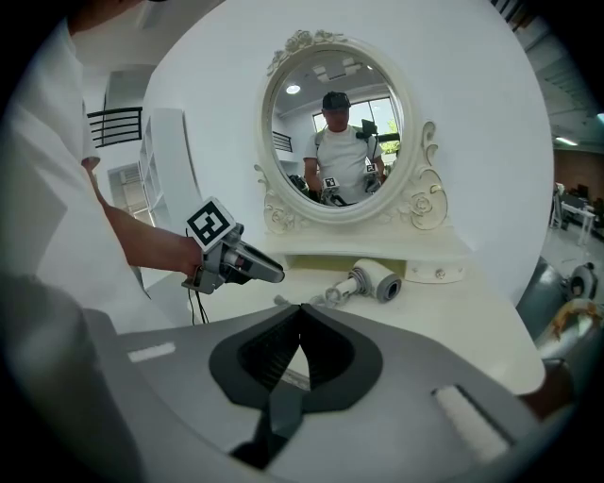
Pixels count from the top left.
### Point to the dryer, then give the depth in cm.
x=372, y=279, 31.0 centimeters

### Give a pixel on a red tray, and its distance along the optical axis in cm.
I don't see any red tray in this image.

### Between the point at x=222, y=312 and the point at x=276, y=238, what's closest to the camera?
The point at x=222, y=312

